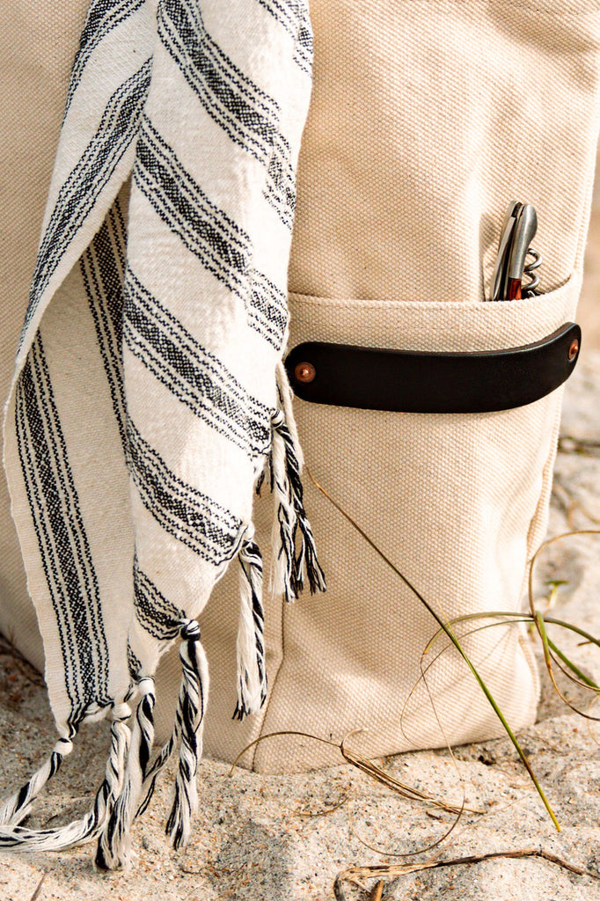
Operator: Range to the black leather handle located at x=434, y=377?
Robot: Around 645 mm
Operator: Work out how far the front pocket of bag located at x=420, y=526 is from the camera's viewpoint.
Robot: Around 672 mm
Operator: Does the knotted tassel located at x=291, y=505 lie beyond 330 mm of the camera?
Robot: Yes
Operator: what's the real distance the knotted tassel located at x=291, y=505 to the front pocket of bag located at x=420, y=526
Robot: Around 75 mm
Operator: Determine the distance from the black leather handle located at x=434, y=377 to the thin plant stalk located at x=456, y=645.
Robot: Around 139 mm
